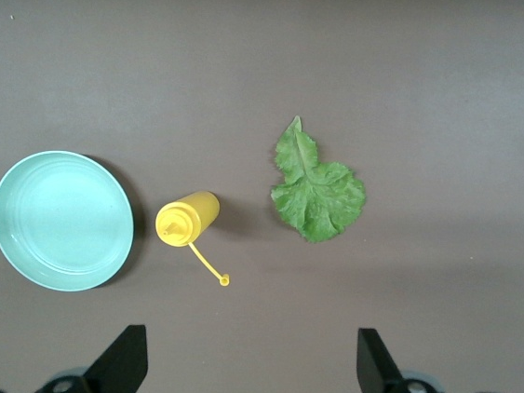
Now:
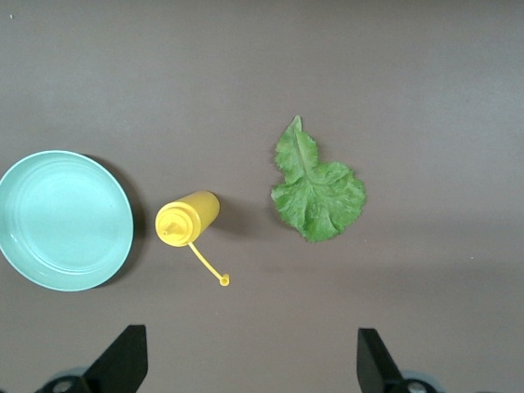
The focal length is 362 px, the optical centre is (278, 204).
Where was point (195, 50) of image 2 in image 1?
[195, 51]
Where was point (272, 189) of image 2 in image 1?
[272, 189]
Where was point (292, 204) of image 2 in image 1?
[292, 204]
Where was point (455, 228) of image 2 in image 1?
[455, 228]
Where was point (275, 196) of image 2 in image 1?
[274, 196]
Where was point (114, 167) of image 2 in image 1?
[114, 167]
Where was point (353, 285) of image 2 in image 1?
[352, 285]
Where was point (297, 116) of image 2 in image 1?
[297, 117]
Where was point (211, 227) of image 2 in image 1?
[211, 227]
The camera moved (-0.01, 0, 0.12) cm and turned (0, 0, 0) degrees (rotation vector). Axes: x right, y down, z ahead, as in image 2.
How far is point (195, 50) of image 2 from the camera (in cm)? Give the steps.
In image 1: (195, 51)
Lens distortion: small
Corrected for the turn = (195, 51) rotated by (0, 0, 0) degrees = (195, 51)
Disparity in y = 51 - 50 = 1 px, too small to triangulate
Estimated depth: about 47.9 cm
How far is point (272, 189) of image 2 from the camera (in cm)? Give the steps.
In image 1: (272, 189)
Lens distortion: small
Corrected for the turn = (272, 189) rotated by (0, 0, 0) degrees = (272, 189)
Disparity in x = 272 - 272 = 0 px, too small to triangulate
Estimated depth: about 50.6 cm
